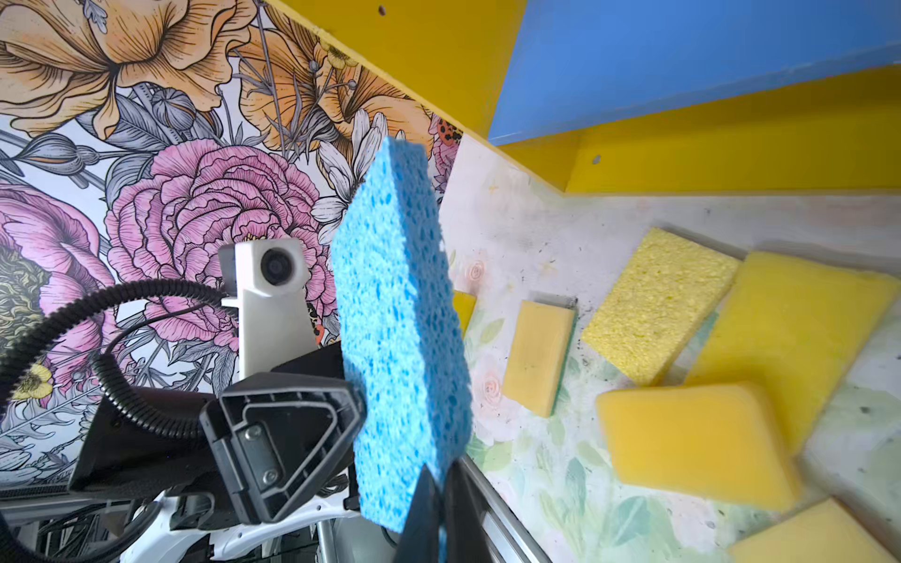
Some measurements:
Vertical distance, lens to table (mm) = 329
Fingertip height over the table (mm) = 267
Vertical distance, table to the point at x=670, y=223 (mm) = 0
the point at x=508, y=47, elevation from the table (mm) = 149
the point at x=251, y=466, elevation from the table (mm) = 304
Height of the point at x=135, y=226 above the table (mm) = 452
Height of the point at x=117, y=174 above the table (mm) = 479
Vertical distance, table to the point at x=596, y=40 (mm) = 143
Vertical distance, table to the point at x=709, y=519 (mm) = 0
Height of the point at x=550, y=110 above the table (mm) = 143
